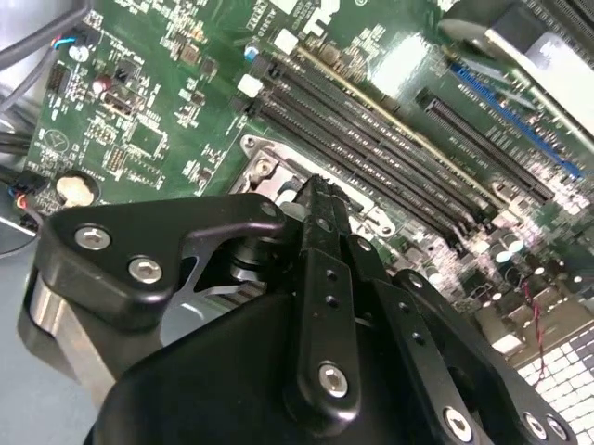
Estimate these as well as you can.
1. Under 0.08m from the camera, pixel (351, 257)?
no
2. the camera and pixel (288, 235) less than 0.3m apart?
yes
3. how about pixel (532, 128), is it farther than 0.078m from the camera
yes
4. Which has the larger distance to the camera, pixel (232, 27) or pixel (108, 212)?
pixel (232, 27)
